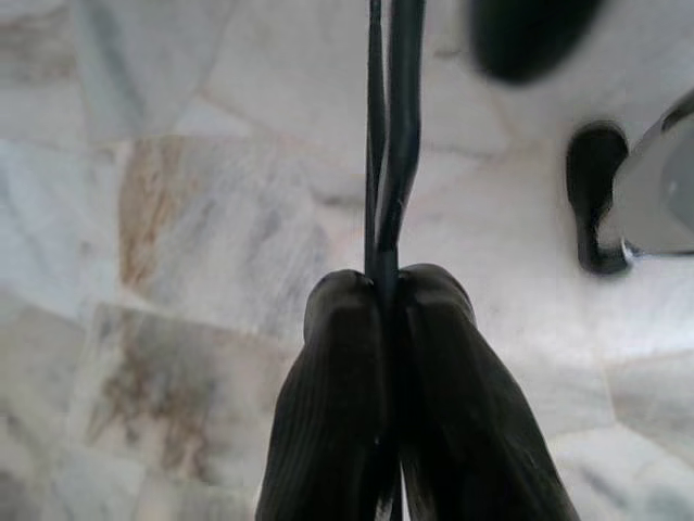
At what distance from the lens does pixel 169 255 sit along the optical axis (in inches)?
30.13

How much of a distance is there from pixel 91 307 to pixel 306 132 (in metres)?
0.557

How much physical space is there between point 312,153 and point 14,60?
0.659 meters

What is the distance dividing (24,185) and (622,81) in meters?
1.023

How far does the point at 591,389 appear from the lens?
1.870 ft

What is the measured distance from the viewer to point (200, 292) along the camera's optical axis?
75.6 cm

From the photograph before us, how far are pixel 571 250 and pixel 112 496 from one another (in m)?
0.975

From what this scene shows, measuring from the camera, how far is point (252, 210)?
0.695 metres

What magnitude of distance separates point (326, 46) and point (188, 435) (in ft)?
2.325

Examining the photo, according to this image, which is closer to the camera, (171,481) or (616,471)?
(616,471)

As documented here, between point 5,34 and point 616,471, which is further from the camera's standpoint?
point 5,34

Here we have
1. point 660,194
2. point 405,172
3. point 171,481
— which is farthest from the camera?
point 171,481

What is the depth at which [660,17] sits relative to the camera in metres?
0.491

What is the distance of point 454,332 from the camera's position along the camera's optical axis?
67mm

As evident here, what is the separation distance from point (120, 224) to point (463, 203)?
606 millimetres

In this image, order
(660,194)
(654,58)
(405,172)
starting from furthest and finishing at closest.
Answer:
(654,58) > (660,194) > (405,172)

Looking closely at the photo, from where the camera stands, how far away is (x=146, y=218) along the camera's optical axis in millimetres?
774

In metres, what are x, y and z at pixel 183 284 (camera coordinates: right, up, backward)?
(-0.285, -0.043, -0.766)

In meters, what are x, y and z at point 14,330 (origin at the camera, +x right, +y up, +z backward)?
(-0.695, -0.147, -0.920)

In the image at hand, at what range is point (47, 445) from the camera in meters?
0.935

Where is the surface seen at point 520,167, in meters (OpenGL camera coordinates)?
(0.223, 0.119, -0.557)

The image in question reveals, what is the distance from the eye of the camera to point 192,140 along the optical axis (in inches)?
27.96

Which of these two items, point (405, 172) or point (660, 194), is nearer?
point (405, 172)
